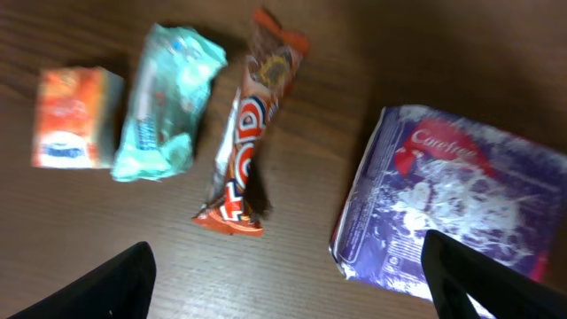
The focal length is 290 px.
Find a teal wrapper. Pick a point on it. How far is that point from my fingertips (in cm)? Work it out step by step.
Where the fingertips would meet: at (280, 264), depth ≈ 9.5 cm
Teal wrapper: at (182, 62), depth ≈ 19.7 cm
Ahead = object depth − fingertip depth = 19.7 − 9.5 = 10.2 cm
Right of the fingertips ≈ -6.8 cm
Down from the fingertips ≈ -10.1 cm
Straight-line distance = √(ahead² + right² + down²) = √(10.2² + (-6.8)² + (-10.1)²) = 15.9 cm
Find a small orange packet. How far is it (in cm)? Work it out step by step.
Position in the image: (80, 89)
Edge pixels: (71, 168), (82, 67)
Apparent size = √((82 − 71)² + (168 − 67)²) = 102 px
Physical size ≈ 7.4 cm
Distance from the camera = focal length × physical size ÷ apparent size = 290 × 7.4 ÷ 102 = 21.0 cm
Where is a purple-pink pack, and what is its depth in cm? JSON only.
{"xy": [457, 178], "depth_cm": 17.5}
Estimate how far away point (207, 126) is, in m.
0.24
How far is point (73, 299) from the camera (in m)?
0.06
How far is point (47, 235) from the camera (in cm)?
23.2
